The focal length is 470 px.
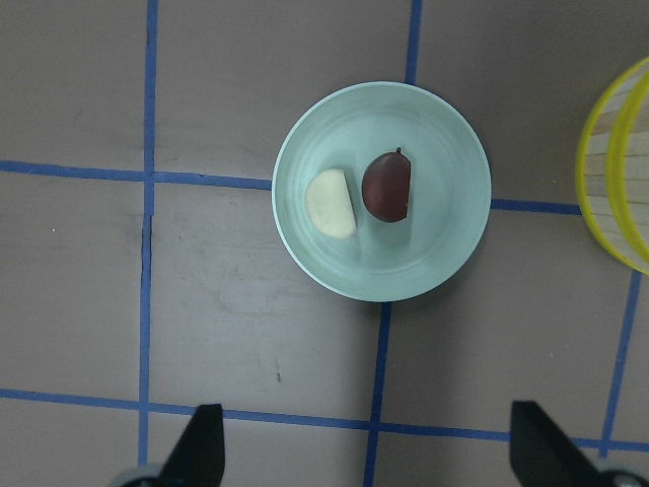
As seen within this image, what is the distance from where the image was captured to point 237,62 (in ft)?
1.435

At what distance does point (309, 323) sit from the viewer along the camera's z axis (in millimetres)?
475

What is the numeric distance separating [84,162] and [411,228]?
32.3 centimetres

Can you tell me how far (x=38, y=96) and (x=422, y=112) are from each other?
364 millimetres

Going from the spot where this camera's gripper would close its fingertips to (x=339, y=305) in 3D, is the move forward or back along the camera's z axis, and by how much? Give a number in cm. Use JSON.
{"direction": "forward", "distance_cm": 31.1}

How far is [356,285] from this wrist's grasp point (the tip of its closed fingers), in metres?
0.293

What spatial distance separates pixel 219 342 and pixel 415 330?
200 millimetres

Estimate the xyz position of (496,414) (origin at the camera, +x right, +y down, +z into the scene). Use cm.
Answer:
(17.4, 17.8, 48.6)

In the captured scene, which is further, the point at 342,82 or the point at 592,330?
the point at 592,330

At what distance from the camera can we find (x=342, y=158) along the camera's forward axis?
446 millimetres

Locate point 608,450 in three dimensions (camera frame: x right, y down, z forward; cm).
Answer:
(29.4, 21.9, 49.0)

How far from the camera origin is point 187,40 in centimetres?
43.5

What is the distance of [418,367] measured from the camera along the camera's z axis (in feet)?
1.575

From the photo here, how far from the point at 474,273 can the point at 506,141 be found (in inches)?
5.13

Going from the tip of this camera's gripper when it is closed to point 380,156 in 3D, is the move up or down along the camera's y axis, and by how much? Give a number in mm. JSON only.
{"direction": "up", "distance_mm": 135}

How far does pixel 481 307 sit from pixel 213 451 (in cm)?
38.3

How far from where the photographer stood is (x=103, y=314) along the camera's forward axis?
47.7 centimetres

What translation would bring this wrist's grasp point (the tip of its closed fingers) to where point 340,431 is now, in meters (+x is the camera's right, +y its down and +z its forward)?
(0.000, 0.140, 0.332)

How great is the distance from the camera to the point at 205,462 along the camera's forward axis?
0.126 metres

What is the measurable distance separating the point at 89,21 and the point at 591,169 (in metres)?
0.481

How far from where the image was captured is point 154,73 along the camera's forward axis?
0.440m

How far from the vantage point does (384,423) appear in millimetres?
490

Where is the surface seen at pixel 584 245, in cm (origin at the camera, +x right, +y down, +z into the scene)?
(25.0, 0.2, 45.8)

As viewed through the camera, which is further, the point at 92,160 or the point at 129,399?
the point at 129,399

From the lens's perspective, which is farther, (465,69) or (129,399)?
(129,399)
